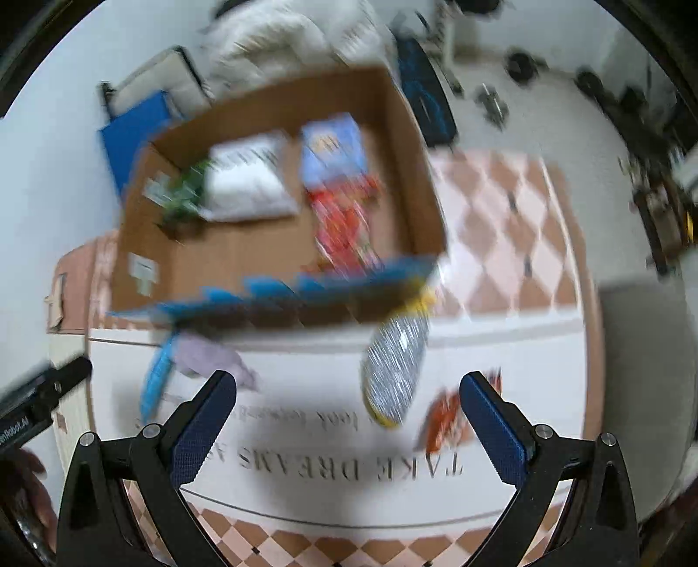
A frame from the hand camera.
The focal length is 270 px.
Can you measure the spot at pixel 246,223 to the spot at pixel 176,479 (centimeters)?
=> 30.3
At what distance from the camera does the spot at pixel 196,491 appear (centimeters)?
=> 25.4
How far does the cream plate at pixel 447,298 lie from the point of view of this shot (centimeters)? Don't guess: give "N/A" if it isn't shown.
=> N/A
Give a pixel on a red packet, and its distance along the optical axis in centimeters. Don't guess: give "N/A" if it isn't shown.
=> 345,227, 25.2 centimeters
